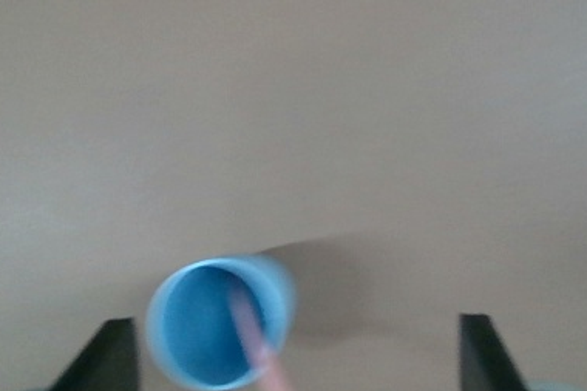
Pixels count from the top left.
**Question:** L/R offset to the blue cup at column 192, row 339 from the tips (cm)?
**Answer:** 8.1 centimetres left.

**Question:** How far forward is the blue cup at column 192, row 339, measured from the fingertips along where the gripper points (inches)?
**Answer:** Approx. 8.2 inches.

